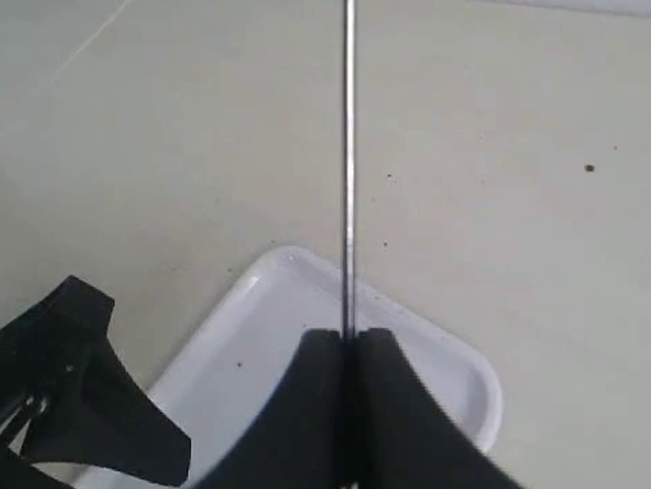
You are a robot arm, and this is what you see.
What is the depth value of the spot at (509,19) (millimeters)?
457 mm

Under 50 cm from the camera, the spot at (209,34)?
no

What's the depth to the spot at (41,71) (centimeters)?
83.6 cm

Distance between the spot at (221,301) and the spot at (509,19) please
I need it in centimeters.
27.4 cm

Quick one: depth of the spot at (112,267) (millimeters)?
526 mm

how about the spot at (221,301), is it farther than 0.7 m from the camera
no

